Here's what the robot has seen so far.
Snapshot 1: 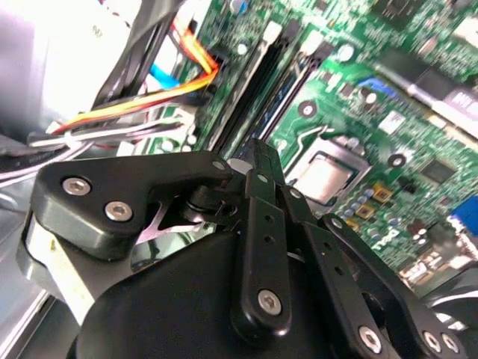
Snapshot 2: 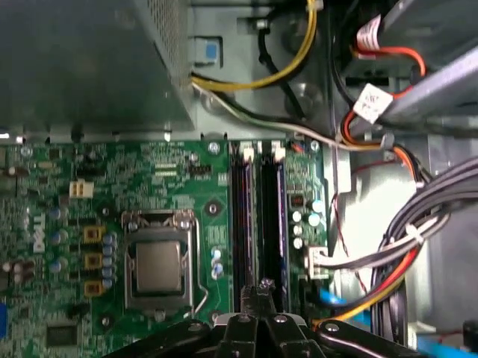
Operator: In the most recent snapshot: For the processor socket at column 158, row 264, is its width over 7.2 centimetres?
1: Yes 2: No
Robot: 2
